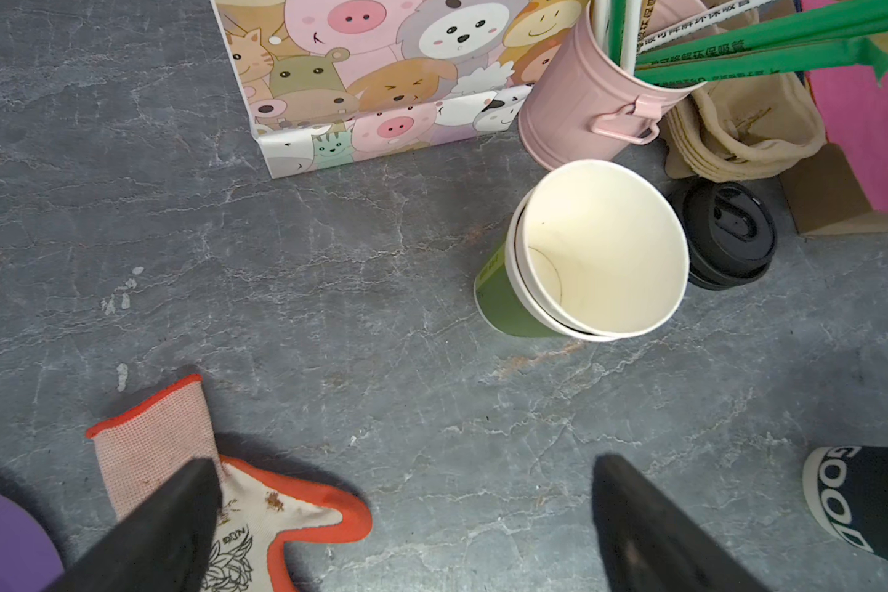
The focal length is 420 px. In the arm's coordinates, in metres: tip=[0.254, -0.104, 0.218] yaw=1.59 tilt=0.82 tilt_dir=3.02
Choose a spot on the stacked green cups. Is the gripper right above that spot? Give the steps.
Stacked green cups: at (592, 248)
Going straight down, the gripper lands at: (350, 429)
Error right in the picture ~ 0.152 m
Error up in the picture ~ 0.107 m
Picture right, in the arm's axes = (cos(yaw), sin(yaw)) = (cos(1.59), sin(1.59)) = (-0.019, 1.000)
Picture up, in the arm's axes = (-sin(yaw), cos(yaw)) = (-1.000, -0.019)
Move = error right * picture right + error up * picture up = 0.152 * (-0.019, 1.000) + 0.107 * (-1.000, -0.019) = (-0.110, 0.150) m
Goal = tip + move = (0.254, -0.104) + (-0.110, 0.150) = (0.144, 0.046) m
Length of the move = sqrt((-0.110)**2 + 0.150**2) = 0.186 m
Lined up (within 0.02 m)? 0.186 >= 0.02, so no
